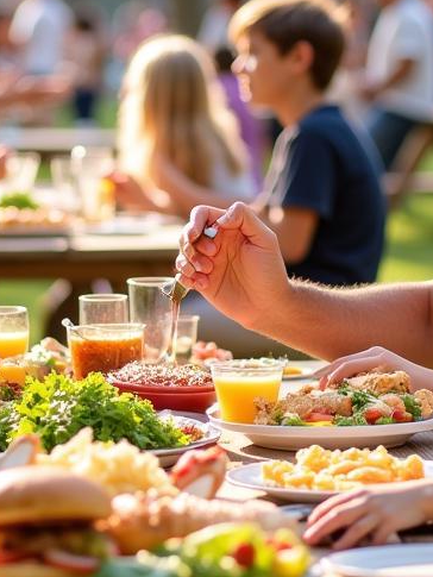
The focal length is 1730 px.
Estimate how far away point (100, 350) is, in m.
3.91
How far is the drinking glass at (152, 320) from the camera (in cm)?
419.9
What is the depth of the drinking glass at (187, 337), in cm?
436.7
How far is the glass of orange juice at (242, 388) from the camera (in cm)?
347.7
